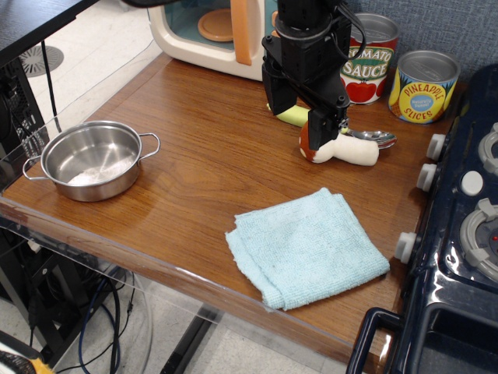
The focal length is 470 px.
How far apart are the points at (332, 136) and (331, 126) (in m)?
0.03
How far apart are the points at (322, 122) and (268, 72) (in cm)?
7.1
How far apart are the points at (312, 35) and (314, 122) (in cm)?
7.1
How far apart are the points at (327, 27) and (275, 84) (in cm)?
8.9
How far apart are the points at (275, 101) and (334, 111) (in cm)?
7.6
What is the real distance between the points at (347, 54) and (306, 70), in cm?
4.0
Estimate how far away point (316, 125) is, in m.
0.37
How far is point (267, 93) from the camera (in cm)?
41.8
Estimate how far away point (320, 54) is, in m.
0.35
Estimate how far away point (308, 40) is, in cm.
32.3
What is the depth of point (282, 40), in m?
0.35
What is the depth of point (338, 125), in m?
0.36
